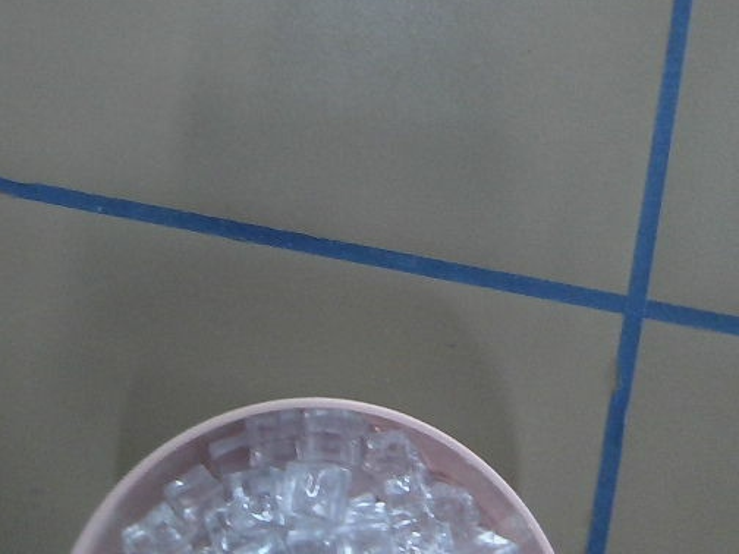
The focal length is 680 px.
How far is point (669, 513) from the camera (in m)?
0.346
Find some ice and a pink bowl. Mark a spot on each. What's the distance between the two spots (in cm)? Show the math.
Ice: at (314, 487), depth ≈ 29.0 cm
Pink bowl: at (138, 491), depth ≈ 28.5 cm
Difference in the image plane ≈ 7.4 cm
Depth difference = 29.0 − 28.5 = 0.5 cm
Straight-line distance = √(difference in the image plane² + depth difference²) = √(7.4² + 0.5²) = 7.4 cm
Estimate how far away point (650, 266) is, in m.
0.358
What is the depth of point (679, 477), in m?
0.348
